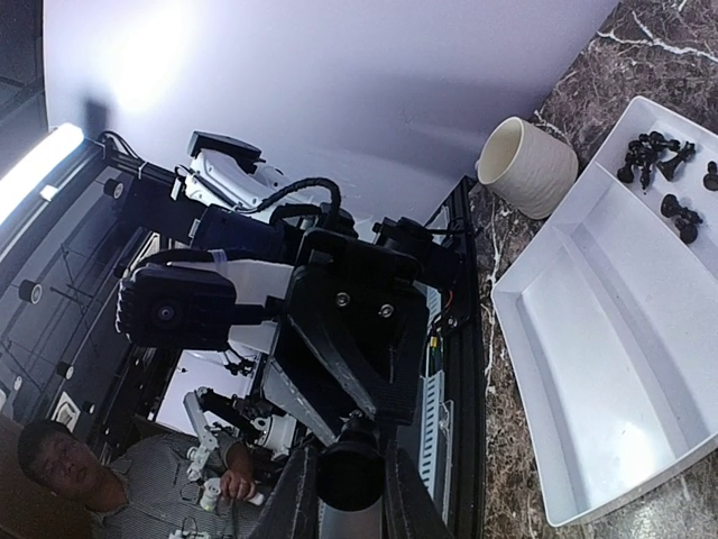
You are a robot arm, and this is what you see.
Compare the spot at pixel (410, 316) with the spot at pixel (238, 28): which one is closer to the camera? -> The spot at pixel (410, 316), I think.
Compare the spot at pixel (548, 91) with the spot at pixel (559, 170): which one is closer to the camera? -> The spot at pixel (559, 170), I think.
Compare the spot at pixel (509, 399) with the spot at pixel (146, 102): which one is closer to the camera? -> The spot at pixel (509, 399), I think.
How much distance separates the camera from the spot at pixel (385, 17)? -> Around 0.480 m.
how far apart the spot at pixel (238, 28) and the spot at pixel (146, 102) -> My estimate is 0.247 m.
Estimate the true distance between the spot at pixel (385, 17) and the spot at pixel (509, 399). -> Estimated: 0.530 m.
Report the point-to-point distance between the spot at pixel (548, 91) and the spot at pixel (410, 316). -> Approximately 0.544 m.
